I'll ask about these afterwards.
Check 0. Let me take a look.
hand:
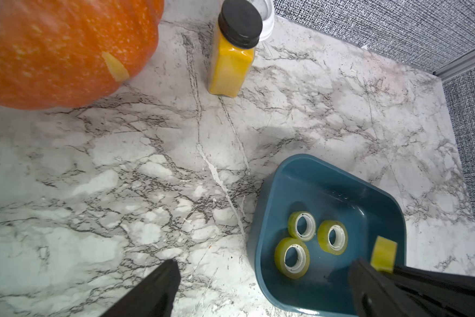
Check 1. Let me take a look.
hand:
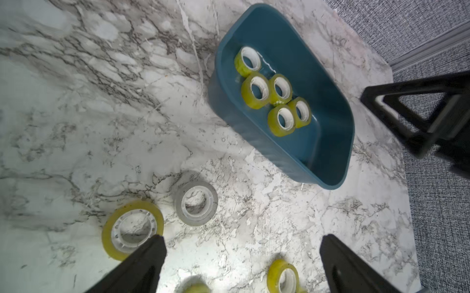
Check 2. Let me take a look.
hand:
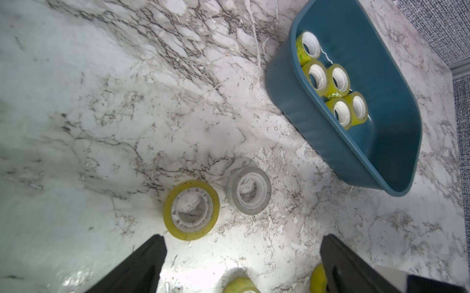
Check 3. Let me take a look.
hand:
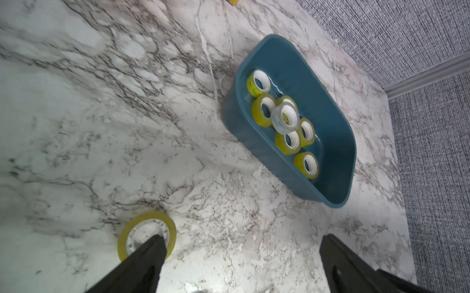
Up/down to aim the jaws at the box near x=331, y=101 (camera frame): Up
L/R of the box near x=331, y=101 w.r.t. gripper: Right
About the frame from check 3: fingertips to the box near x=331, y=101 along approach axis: 0.224 meters
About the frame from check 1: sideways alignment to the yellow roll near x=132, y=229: Left 0.106 meters
